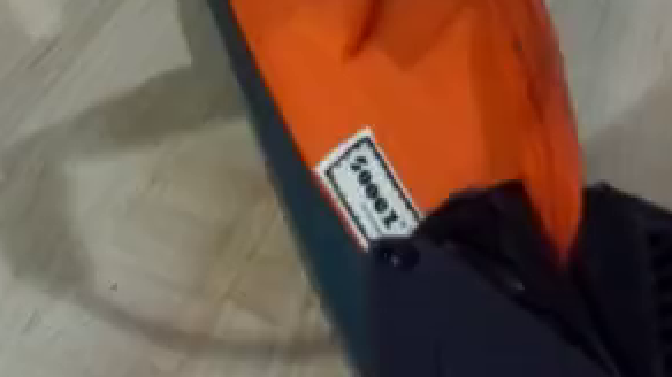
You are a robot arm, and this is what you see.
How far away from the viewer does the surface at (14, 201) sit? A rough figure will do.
11 in
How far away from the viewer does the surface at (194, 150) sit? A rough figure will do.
11 in
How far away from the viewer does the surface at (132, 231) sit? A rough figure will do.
10 in
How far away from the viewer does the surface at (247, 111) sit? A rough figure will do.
11 in
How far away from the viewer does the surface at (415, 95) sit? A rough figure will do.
8 in
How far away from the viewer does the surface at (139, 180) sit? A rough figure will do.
11 in
